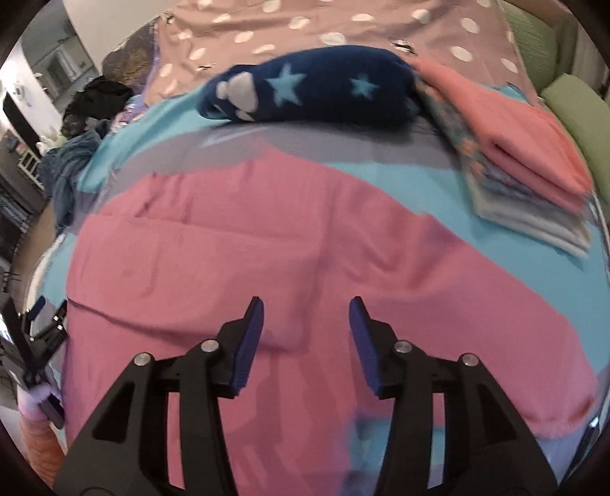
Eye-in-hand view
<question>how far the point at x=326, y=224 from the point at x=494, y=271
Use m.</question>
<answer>Approx. 0.140 m.</answer>
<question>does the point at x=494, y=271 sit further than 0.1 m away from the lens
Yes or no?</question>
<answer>Yes.</answer>
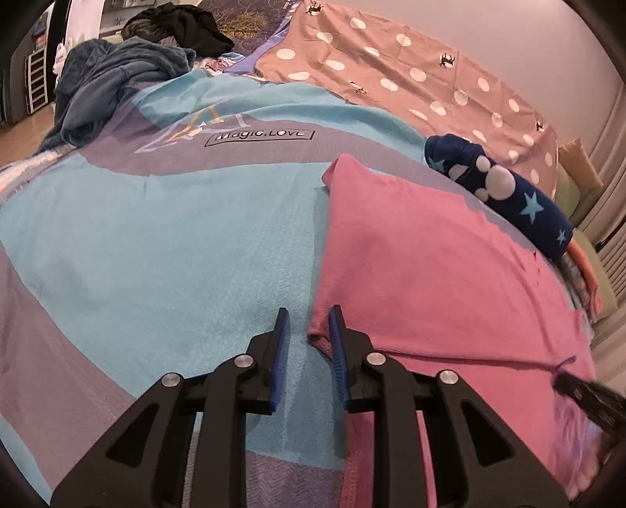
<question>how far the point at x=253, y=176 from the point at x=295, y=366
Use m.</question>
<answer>Approx. 0.197 m.</answer>
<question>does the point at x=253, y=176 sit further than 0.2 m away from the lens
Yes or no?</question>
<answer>Yes.</answer>
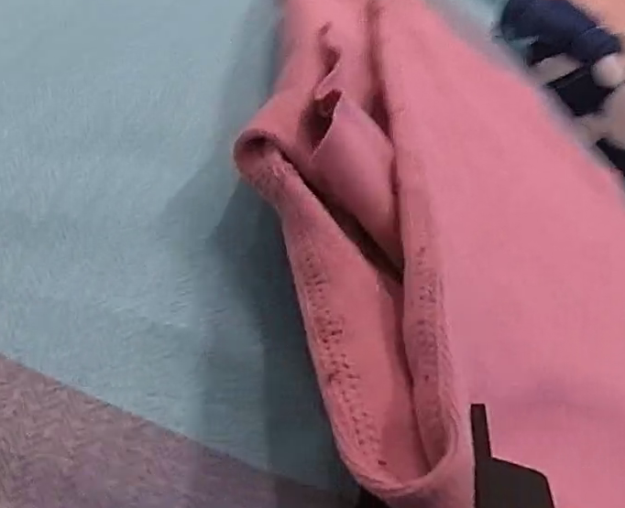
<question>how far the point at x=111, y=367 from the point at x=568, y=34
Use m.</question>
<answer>Approx. 0.449 m.</answer>
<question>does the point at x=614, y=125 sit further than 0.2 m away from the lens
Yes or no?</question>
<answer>Yes.</answer>
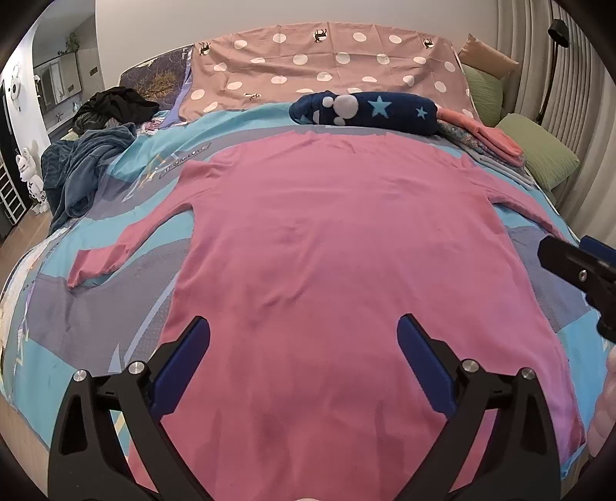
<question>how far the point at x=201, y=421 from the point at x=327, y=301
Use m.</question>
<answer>Approx. 0.128 m.</answer>
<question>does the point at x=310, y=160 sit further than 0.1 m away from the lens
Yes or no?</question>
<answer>Yes.</answer>
